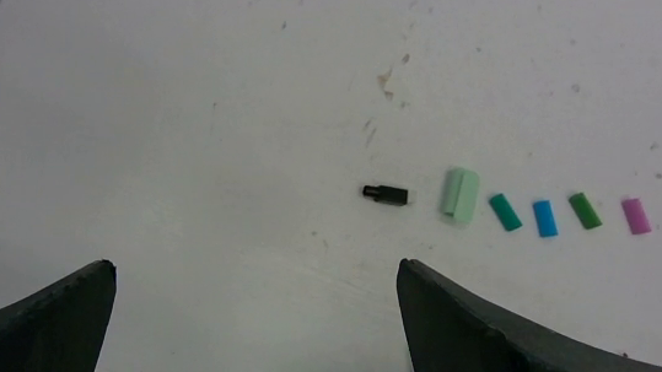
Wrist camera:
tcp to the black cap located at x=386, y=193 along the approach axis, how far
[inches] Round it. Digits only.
6
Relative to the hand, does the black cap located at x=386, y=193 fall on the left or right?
right
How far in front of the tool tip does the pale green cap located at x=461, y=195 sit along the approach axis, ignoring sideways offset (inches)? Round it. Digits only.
7
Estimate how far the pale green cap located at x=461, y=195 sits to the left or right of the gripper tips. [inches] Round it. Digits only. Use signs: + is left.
-6
